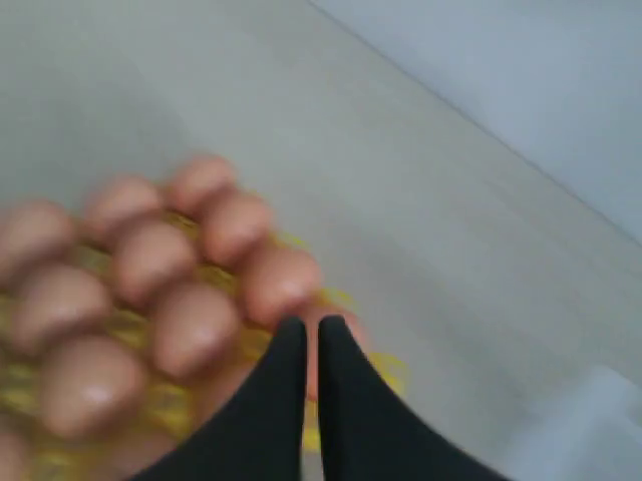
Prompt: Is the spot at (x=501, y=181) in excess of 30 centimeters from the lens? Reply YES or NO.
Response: YES

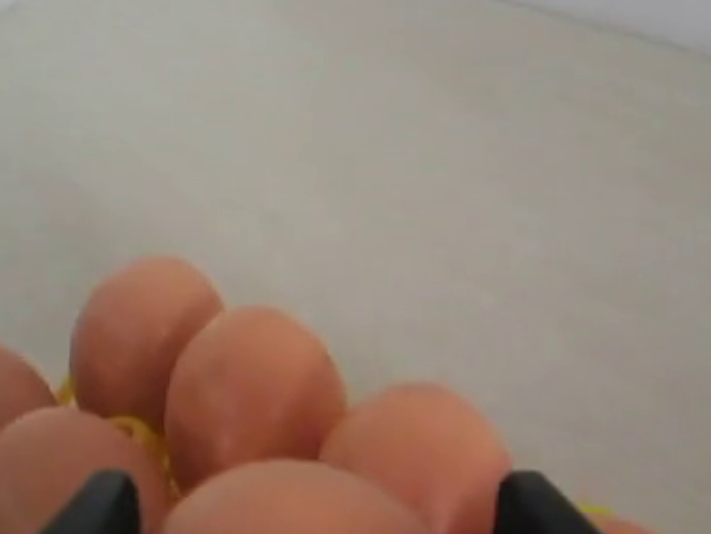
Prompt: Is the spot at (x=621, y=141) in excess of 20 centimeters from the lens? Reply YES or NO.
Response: YES

